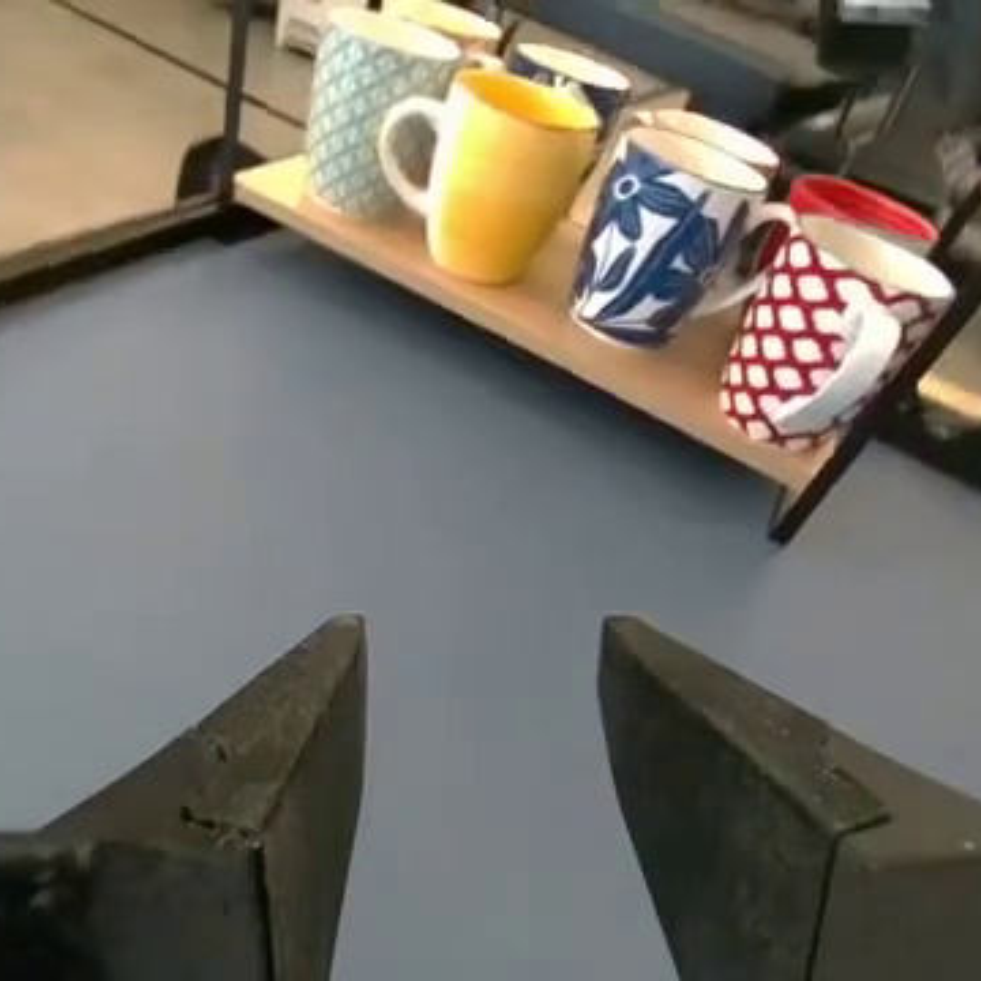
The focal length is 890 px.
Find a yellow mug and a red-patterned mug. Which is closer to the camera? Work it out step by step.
Yellow mug: pixel (510, 167), depth ≈ 48.1 cm
Red-patterned mug: pixel (802, 333), depth ≈ 42.8 cm
Comparison: 42.8 < 48.1
Closer to the camera: red-patterned mug
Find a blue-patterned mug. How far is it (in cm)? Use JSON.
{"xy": [658, 232], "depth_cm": 47.0}
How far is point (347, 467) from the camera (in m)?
0.43
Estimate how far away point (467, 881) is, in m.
0.29
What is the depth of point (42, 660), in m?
0.31
